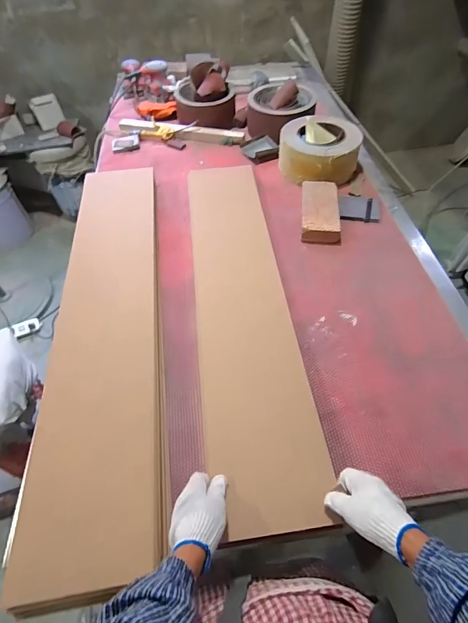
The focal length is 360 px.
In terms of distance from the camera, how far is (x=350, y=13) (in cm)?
154.3

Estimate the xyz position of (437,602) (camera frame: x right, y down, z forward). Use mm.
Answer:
(223, 316, 398)

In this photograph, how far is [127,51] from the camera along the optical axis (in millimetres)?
1814

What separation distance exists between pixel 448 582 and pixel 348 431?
0.304 metres

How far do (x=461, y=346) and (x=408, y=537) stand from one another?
47.4 cm

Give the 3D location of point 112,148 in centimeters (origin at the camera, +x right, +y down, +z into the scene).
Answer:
(-43.8, -59.2, 127.8)

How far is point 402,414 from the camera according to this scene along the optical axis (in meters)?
0.701

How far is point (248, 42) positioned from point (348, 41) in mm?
511

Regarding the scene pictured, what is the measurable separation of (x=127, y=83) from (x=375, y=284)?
1317mm

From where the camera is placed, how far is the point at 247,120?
4.261 ft

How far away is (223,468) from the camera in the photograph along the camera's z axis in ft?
2.008

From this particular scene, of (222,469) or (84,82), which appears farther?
(84,82)

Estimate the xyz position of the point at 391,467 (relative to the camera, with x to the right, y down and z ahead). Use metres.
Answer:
(0.286, 0.283, 0.654)

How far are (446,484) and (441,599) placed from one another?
0.963ft

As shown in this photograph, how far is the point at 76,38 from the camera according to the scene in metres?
1.721

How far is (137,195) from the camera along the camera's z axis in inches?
39.94

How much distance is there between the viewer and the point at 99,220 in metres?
0.954

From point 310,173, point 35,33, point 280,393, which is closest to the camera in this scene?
point 280,393

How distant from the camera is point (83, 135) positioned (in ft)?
6.302

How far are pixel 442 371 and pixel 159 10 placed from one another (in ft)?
6.615

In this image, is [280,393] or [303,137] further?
[303,137]

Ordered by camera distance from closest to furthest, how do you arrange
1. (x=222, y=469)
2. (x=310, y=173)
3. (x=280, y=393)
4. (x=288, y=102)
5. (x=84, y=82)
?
(x=222, y=469) < (x=280, y=393) < (x=310, y=173) < (x=288, y=102) < (x=84, y=82)

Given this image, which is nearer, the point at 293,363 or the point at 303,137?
the point at 293,363
